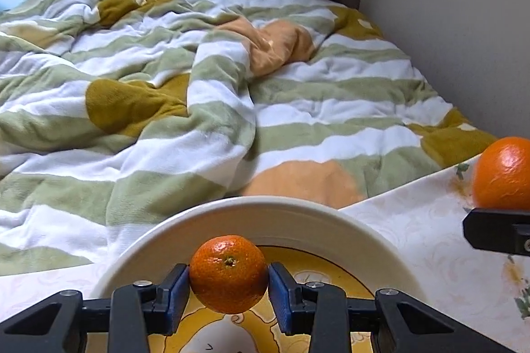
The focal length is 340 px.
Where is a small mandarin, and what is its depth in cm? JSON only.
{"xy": [228, 273], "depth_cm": 12.9}
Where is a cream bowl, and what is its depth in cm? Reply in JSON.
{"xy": [275, 214], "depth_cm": 19.2}
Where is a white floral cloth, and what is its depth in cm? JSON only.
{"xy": [433, 232], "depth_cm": 23.0}
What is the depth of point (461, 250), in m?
0.221
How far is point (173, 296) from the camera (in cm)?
11.0
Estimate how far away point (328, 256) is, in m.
0.196
